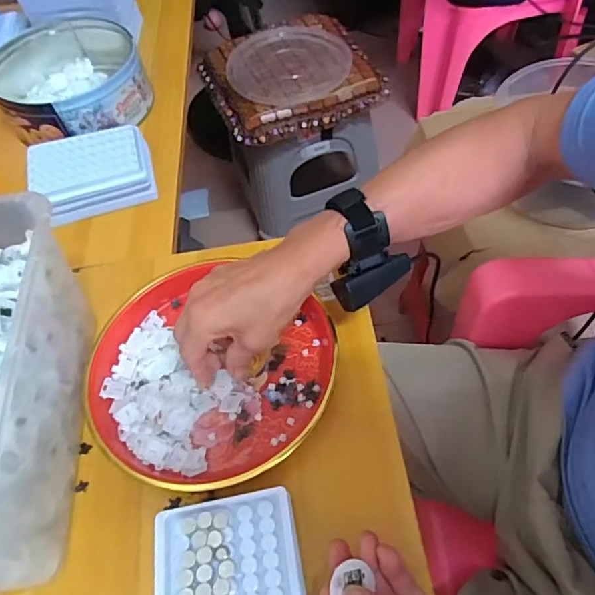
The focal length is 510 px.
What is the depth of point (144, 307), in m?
0.446
